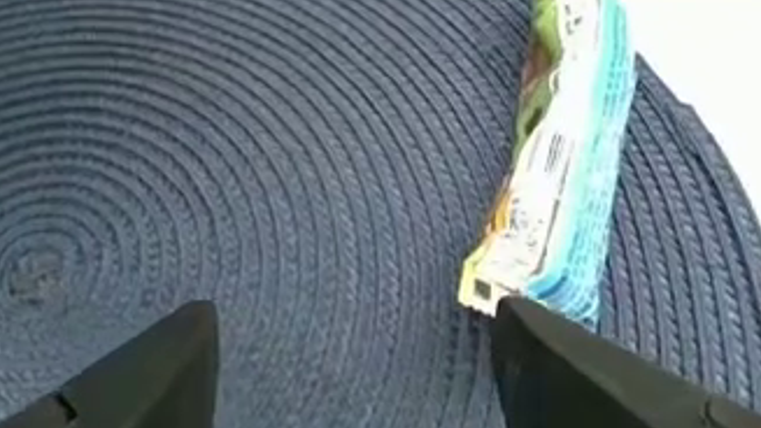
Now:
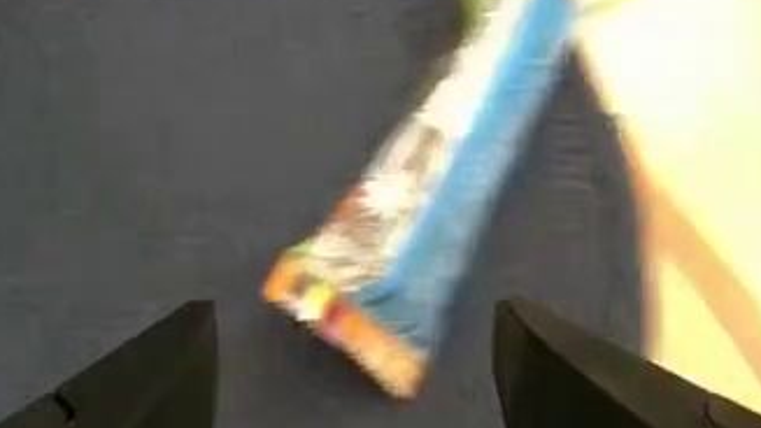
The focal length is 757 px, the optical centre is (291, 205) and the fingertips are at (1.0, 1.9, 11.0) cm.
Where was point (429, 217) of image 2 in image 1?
[571, 212]
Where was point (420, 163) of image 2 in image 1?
[552, 167]
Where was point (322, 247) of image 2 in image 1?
[494, 252]
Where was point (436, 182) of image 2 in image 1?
[570, 180]
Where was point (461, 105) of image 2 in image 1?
[574, 114]
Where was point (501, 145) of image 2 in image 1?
[611, 141]
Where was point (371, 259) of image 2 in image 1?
[535, 256]
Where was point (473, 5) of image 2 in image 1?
[553, 33]
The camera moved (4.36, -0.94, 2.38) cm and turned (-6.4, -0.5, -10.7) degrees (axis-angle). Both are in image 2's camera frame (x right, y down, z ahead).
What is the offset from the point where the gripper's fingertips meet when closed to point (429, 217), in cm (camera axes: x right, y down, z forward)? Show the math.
Match in image 1: (571, 212)
Lens distortion: small
Corrected for the turn = (571, 212) rotated by (6.4, 0.5, 10.7) degrees = (581, 180)
Shift in x = 581 - 429 = 152 px
Pixels from centre = 581 - 291 = 290 px
Depth = (focal length * move right - pixels from centre * move ahead) / shift = (757 * 4.36 - 290 * 2.38) / 152 = (3300.52 - 690.2) / 152 = 2610.32 / 152 = 17.2 cm
Right of the camera = (x - centre x) * depth / focal length = (429 - 291) * 17.2 / 757 = 3.1 cm
Down from the camera = (y - centre y) * depth / focal length = (217 - 205) * 17.2 / 757 = 0.3 cm
From the fingertips = (right, down, depth) - fingertips = (3.1, 0.3, 17.2) - (1.0, 1.9, 11.0) = (2.1, -1.6, 6.2) cm
Between the fingers? no
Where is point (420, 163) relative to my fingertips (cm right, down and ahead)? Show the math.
Match in image 1: (552, 167)
Lens distortion: small
Corrected for the turn = (552, 167) rotated by (6.4, 0.5, 10.7) degrees = (572, 132)
Shift in x = 572 - 420 = 152 px
Pixels from centre = 572 - 291 = 281 px
Depth = (focal length * move right - pixels from centre * move ahead) / shift = (757 * 4.36 - 281 * 2.38) / 152 = (3300.52 - 668.78) / 152 = 2631.74 / 152 = 17.3 cm
Right of the camera = (x - centre x) * depth / focal length = (420 - 291) * 17.3 / 757 = 2.9 cm
Down from the camera = (y - centre y) * depth / focal length = (163 - 205) * 17.3 / 757 = -1.0 cm
From the fingertips = (right, down, depth) - fingertips = (2.9, -1.0, 17.3) - (1.0, 1.9, 11.0) = (1.9, -2.9, 6.3) cm
Between the fingers? no
